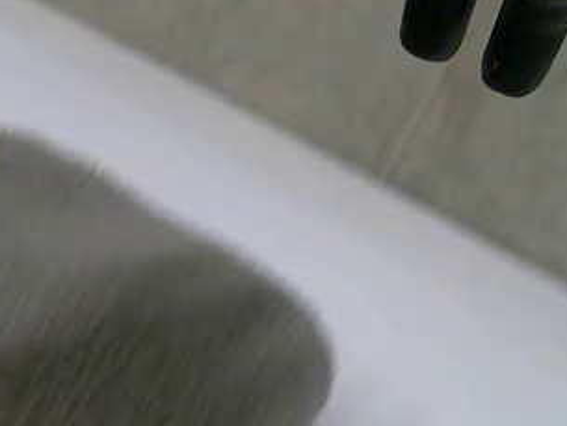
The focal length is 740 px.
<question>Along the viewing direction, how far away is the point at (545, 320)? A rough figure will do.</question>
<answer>22 inches</answer>
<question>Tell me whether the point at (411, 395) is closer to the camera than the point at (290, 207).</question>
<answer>yes</answer>
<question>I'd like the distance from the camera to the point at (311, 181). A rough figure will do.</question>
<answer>25 inches</answer>
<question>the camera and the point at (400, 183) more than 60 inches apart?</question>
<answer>no</answer>
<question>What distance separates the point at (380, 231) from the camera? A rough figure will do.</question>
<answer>24 inches</answer>
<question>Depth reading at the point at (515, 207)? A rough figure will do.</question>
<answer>25 inches</answer>
